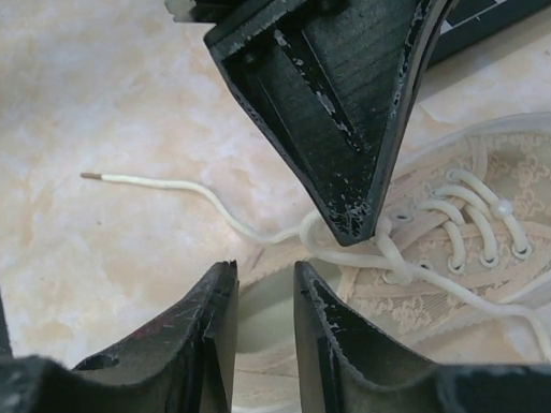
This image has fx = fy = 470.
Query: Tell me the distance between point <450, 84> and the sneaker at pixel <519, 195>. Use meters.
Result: About 0.110 meters apart.
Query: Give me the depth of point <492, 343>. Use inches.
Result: Maybe 9.5 inches.
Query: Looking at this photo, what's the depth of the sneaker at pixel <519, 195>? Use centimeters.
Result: 23.4 centimeters, roughly.
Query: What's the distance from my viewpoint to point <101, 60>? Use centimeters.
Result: 38.2 centimeters or so.
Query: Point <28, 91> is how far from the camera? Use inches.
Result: It's 15.1 inches away.
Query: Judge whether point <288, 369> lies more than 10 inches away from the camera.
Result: No
